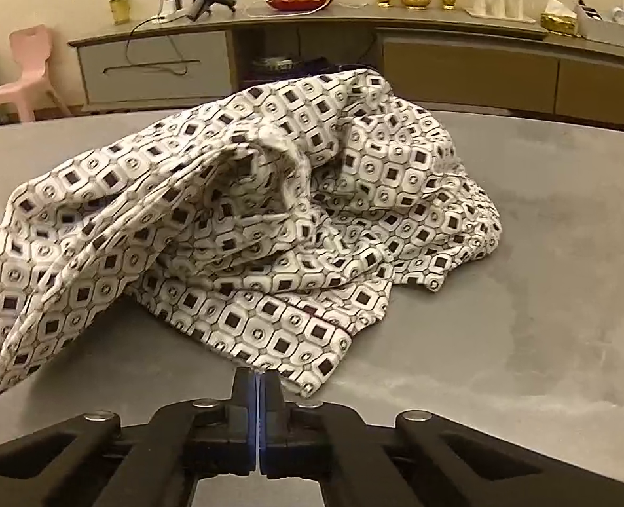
- farther one between pixel x=482, y=20 and pixel x=514, y=369: pixel x=482, y=20
- farther one between pixel x=406, y=211 and pixel x=235, y=35: pixel x=235, y=35
- depth reading for pixel x=471, y=67 (m): 1.51
- pixel x=414, y=63 distance from lens (m): 1.53
- pixel x=541, y=71 depth value (m): 1.47
- point-to-point distance pixel x=406, y=211–pixel x=514, y=369 (m): 0.11
- pixel x=235, y=35 to pixel x=471, y=67 straight line (m): 0.81
